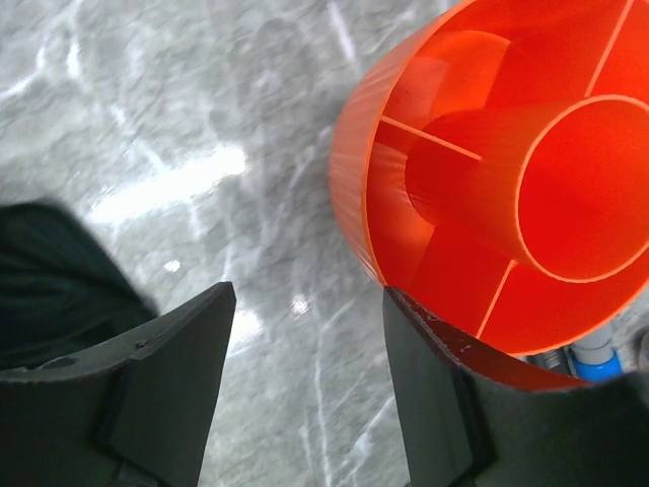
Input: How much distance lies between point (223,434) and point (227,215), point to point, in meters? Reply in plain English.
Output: The 3D distance between point (223,434) and point (227,215) comes to 0.148 meters.
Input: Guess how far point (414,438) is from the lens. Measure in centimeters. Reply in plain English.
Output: The distance between the lens and point (414,438) is 10.3 centimeters.
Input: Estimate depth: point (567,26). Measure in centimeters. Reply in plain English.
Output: From the viewpoint of this photo, point (567,26) is 16.9 centimeters away.
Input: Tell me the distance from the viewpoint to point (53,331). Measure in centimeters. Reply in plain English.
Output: Point (53,331) has a depth from the camera of 20.9 centimeters.
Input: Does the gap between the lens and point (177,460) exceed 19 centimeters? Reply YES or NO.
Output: NO
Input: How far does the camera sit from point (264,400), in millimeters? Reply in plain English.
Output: From the lens, point (264,400) is about 263 millimeters away.
